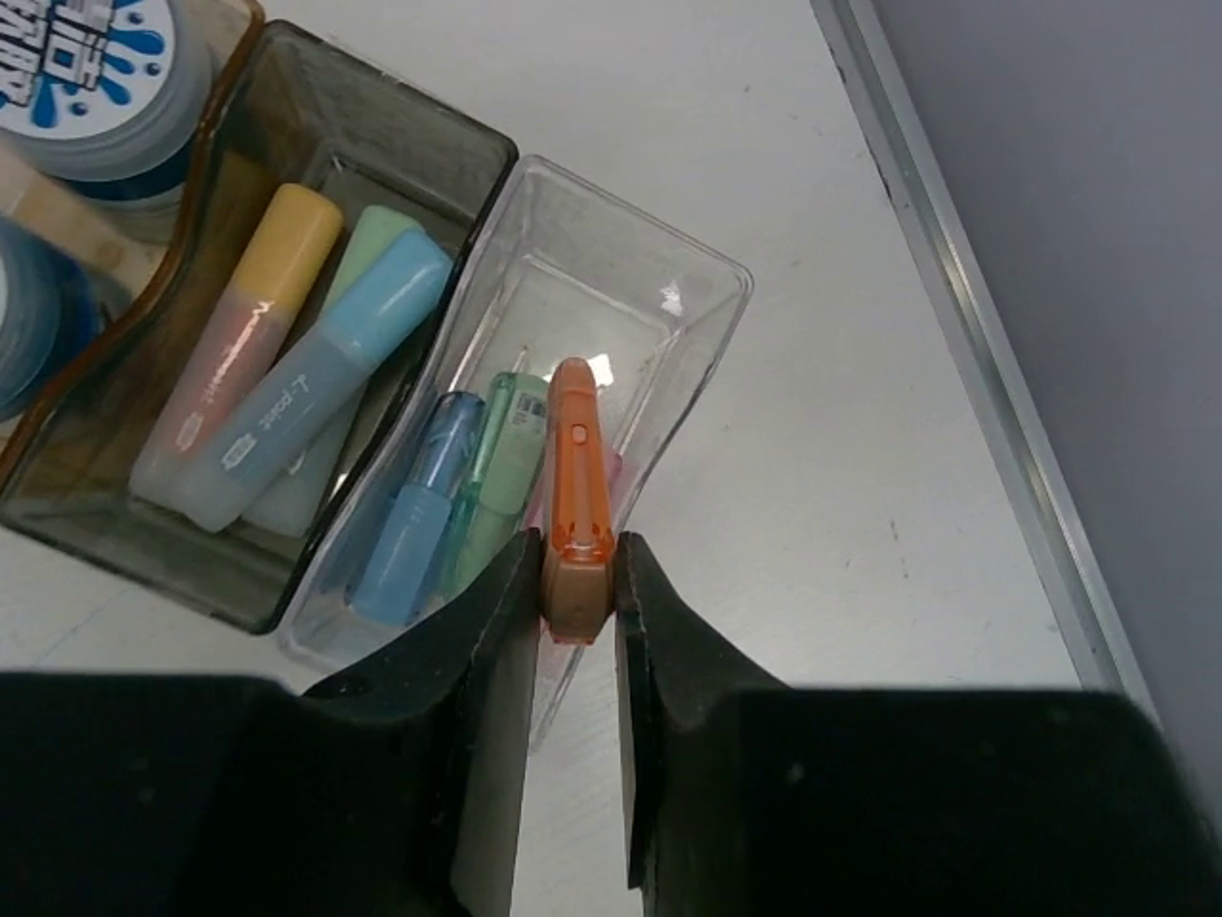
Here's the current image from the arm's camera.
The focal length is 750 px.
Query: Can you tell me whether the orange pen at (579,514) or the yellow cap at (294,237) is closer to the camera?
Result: orange pen
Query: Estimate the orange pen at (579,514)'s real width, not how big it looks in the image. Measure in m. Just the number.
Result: 0.011
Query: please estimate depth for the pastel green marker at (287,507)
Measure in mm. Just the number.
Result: 254
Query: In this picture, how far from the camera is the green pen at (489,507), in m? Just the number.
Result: 0.260
